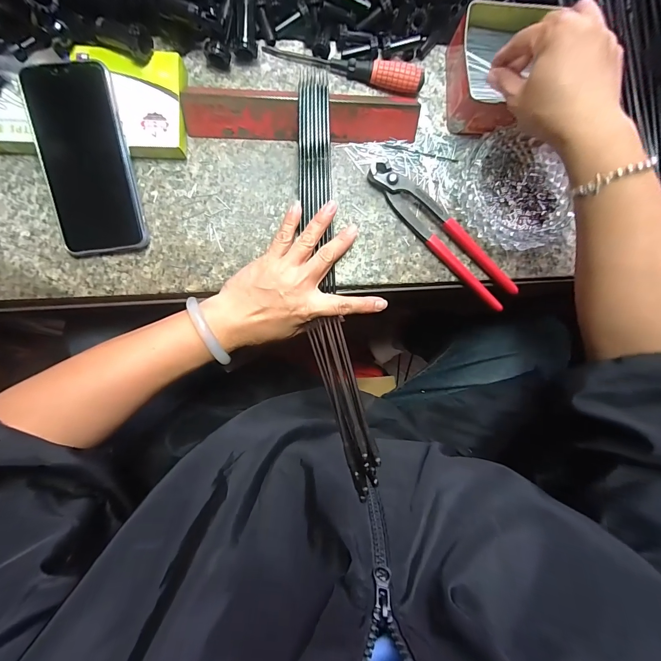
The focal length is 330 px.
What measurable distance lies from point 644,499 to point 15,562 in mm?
359

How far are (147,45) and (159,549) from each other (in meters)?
0.405

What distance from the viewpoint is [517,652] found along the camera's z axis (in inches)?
6.14

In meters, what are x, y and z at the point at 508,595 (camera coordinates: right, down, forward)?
(0.093, 0.139, 0.173)

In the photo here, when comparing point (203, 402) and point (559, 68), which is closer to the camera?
point (559, 68)

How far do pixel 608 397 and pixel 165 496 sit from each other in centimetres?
31.9

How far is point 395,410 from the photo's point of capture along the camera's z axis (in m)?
0.427

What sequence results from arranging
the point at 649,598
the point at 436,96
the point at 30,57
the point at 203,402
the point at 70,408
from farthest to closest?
the point at 203,402 → the point at 436,96 → the point at 30,57 → the point at 70,408 → the point at 649,598

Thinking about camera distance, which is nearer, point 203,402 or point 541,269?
point 541,269

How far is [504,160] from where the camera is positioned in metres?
0.352

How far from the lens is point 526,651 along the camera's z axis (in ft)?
0.509

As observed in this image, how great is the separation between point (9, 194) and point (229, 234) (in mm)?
207

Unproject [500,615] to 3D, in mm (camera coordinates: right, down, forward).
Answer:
(86, 145, 167)

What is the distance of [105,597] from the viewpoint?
0.163 metres

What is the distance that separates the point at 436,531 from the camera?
20.6 centimetres

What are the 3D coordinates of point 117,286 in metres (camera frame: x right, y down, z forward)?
(-0.207, -0.043, 0.321)

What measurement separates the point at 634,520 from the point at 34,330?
920mm

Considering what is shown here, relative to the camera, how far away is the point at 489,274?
0.354 m

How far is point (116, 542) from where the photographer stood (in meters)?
0.187

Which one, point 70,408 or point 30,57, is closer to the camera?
point 70,408

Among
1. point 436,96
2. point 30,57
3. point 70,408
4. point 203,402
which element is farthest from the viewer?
point 203,402

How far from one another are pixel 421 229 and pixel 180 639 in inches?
13.87

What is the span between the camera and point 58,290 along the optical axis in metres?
0.316
